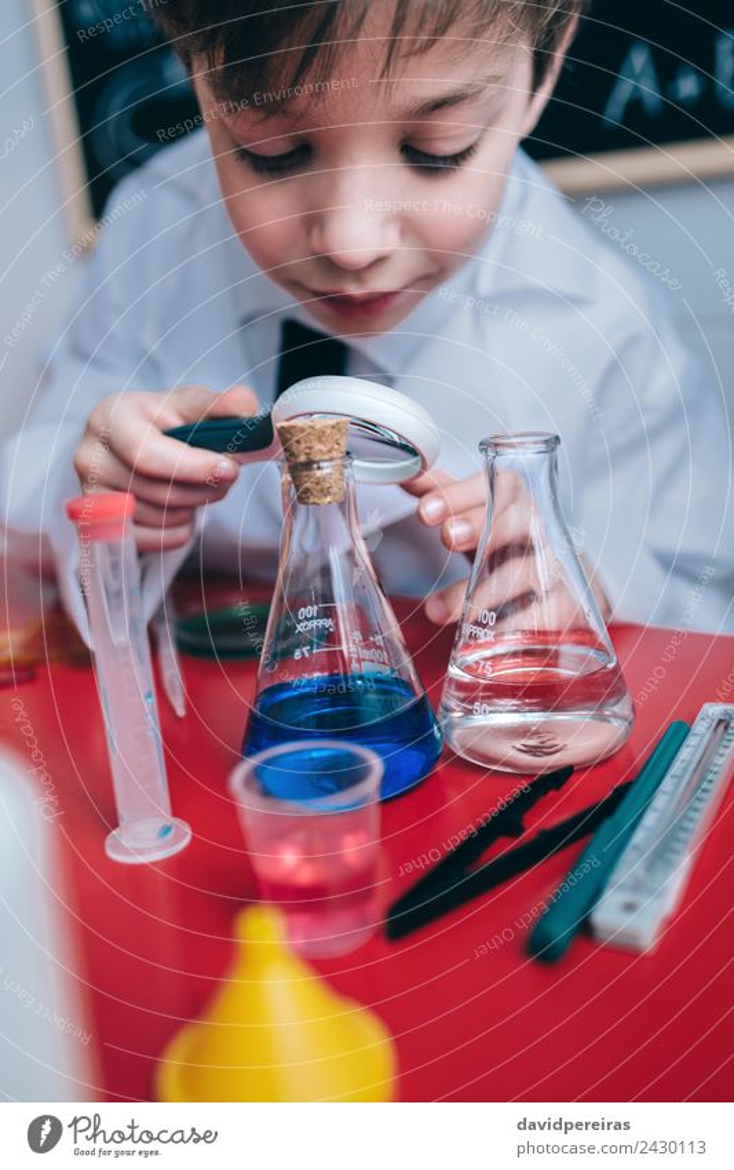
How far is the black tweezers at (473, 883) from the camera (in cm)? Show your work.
Edges: (386, 917), (631, 781)
True size parallel to the image plane: about 10.3 cm
Size in pixels = sqrt((631 - 386)^2 + (917 - 781)^2) = 280 px
Focal length: about 900 px
Distance = focal length * true size / size in pixels = 900 * 10.3 / 280 = 33.1 cm
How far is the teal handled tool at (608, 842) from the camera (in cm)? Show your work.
Edges: (688, 726), (536, 961)
True size parallel to the image plane: about 9.5 cm
Size in pixels = sqrt((688 - 536)^2 + (961 - 726)^2) = 280 px
Distance = focal length * true size / size in pixels = 900 * 9.5 / 280 = 30.5 cm
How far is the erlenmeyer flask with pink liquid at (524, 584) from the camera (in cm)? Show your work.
Edges: (535, 434), (535, 774)
True size parallel to the image plane: about 16.0 cm
Size in pixels = 774 - 434 = 340 px
Distance = focal length * true size / size in pixels = 900 * 16.0 / 340 = 42.4 cm
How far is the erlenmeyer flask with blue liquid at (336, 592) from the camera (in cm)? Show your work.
Edges: (343, 419), (307, 741)
True size parallel to the image plane: about 14.7 cm
Size in pixels = sqrt((343 - 307)^2 + (741 - 419)^2) = 324 px
Distance = focal length * true size / size in pixels = 900 * 14.7 / 324 = 40.8 cm
